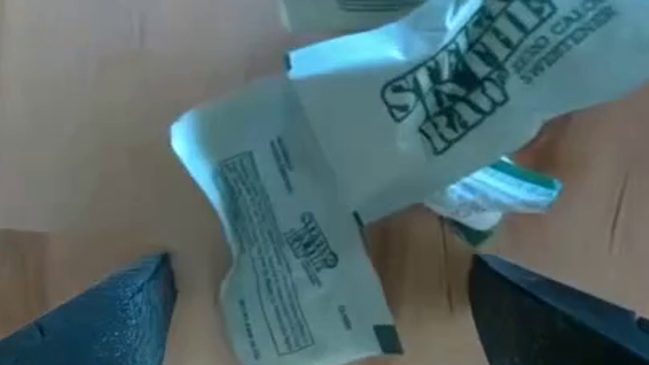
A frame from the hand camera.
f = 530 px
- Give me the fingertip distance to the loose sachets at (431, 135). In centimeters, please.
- 4.0 centimeters
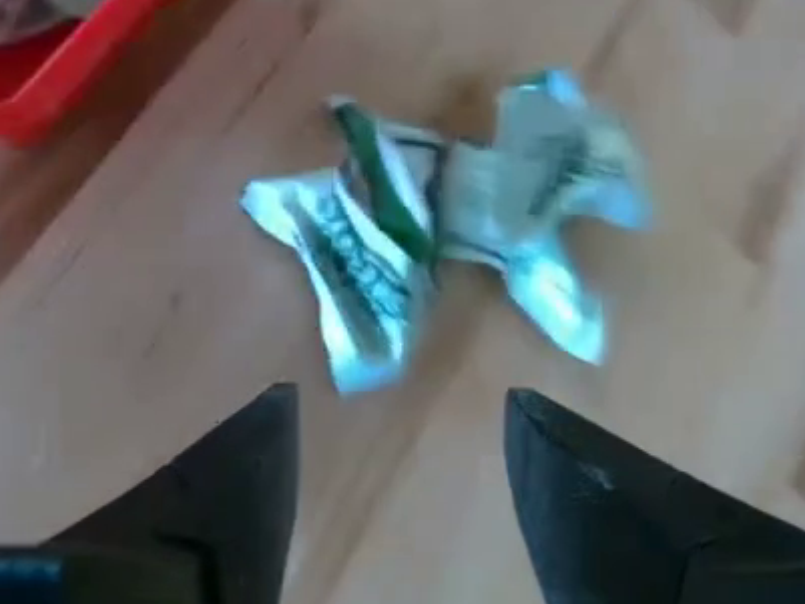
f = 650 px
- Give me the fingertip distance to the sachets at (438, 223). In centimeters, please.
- 6.7 centimeters
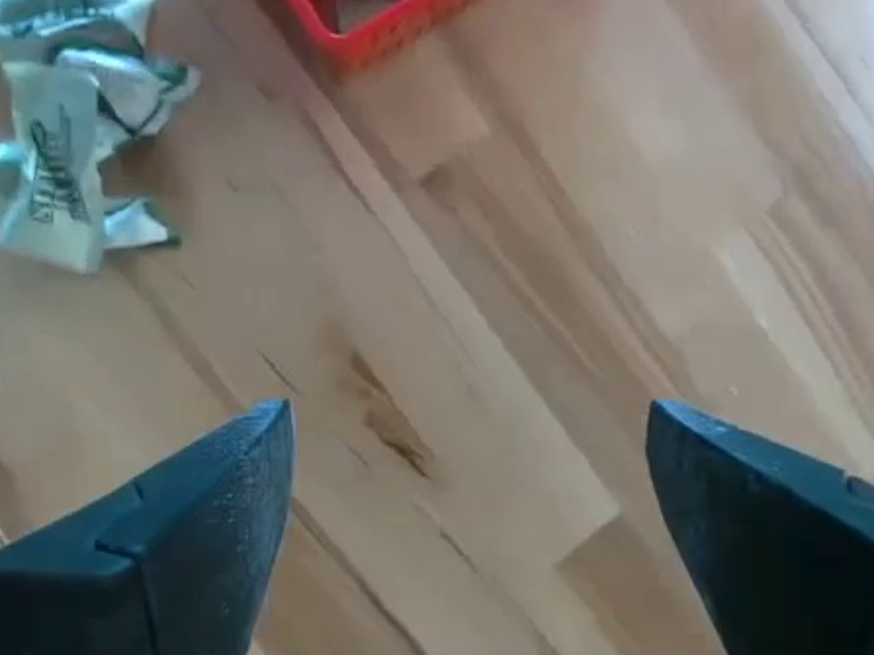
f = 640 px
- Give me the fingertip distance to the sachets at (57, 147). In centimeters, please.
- 16.2 centimeters
